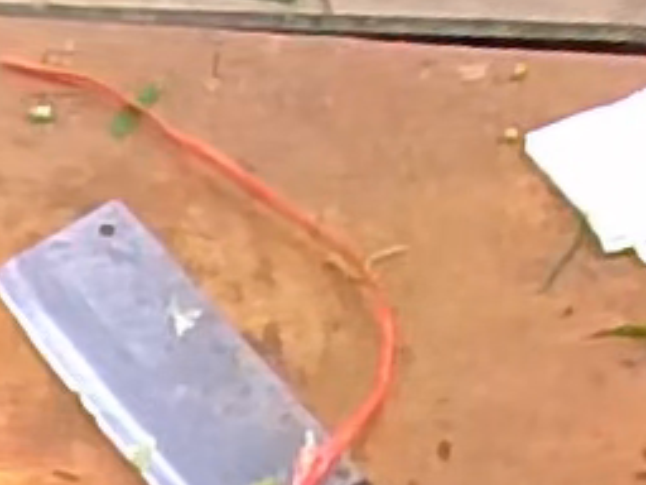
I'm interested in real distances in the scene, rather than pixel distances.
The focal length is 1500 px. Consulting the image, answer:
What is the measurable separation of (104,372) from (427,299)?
146mm

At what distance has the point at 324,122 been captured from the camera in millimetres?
713

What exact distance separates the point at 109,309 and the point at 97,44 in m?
0.160

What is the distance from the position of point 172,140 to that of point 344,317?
0.404 feet

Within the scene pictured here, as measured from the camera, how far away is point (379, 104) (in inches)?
28.34

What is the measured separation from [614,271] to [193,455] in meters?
0.208

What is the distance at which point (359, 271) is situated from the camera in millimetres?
661

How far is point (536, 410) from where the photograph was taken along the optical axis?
2.079 feet

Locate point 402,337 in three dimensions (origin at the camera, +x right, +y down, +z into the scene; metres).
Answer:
(0.034, 0.041, 0.650)

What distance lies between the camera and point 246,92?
28.44 inches

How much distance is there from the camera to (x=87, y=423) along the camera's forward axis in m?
0.604

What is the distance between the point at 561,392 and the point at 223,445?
0.482ft

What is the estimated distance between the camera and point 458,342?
65.0cm

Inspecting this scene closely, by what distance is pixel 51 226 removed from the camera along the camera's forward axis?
661 mm

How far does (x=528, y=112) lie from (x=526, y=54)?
4.6 centimetres

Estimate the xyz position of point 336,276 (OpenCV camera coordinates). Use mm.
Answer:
(6, 15, 661)

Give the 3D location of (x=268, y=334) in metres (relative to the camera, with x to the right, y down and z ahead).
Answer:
(-0.023, 0.040, 0.643)

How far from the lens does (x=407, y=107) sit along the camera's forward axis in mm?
720
